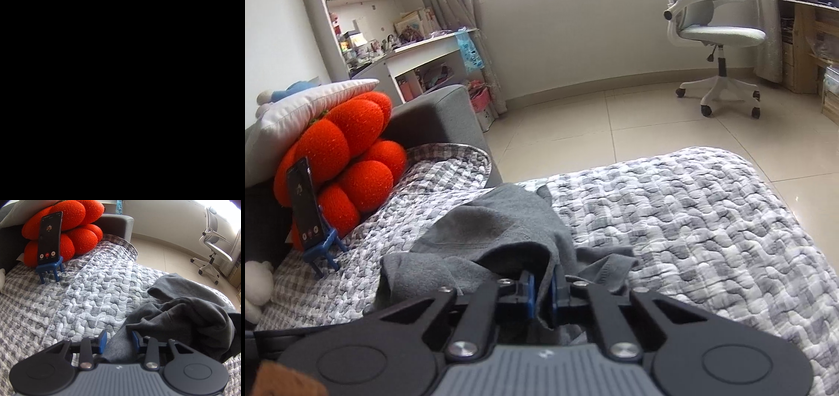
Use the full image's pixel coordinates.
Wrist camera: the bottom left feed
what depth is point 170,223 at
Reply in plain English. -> It's 1.337 m away.
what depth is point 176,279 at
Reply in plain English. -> It's 0.200 m away.
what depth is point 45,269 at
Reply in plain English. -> It's 0.243 m away.
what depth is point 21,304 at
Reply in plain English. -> It's 0.223 m away.
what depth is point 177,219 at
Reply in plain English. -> It's 1.220 m away.
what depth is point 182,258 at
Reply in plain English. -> It's 1.403 m away.
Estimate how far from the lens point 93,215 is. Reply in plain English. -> Maybe 0.300 m.
